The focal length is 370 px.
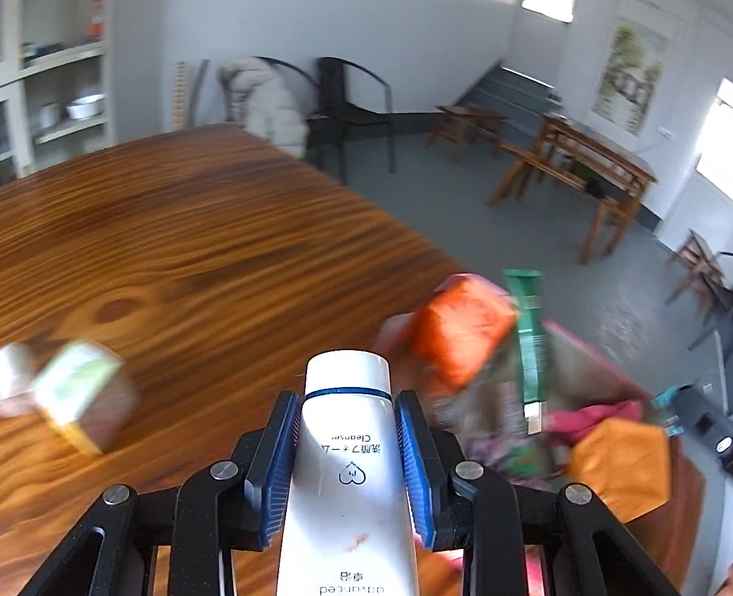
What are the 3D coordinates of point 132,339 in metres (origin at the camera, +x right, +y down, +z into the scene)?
(-0.170, 0.030, 0.227)

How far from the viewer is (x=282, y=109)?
157.0cm

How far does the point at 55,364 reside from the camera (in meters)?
0.150

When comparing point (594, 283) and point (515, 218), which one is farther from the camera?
point (515, 218)

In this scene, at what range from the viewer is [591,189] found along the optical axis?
6.656 ft

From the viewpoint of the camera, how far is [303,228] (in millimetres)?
372

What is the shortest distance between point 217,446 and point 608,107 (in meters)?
4.573

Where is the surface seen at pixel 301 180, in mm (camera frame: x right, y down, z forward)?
(-84, -155, 462)

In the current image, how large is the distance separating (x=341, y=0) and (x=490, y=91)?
2.412 metres

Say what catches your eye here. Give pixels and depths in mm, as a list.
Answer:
- wooden table (163,268): 287 mm
- blurred yellow-green box (80,393): 143 mm

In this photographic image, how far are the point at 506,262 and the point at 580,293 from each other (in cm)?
49.9

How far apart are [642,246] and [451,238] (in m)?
2.383

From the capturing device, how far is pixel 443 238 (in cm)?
193.2

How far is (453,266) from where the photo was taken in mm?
375

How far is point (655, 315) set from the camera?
1935 millimetres

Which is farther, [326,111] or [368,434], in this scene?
[326,111]

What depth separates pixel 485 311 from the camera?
245 millimetres

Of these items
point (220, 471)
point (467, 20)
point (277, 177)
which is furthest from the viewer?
point (467, 20)
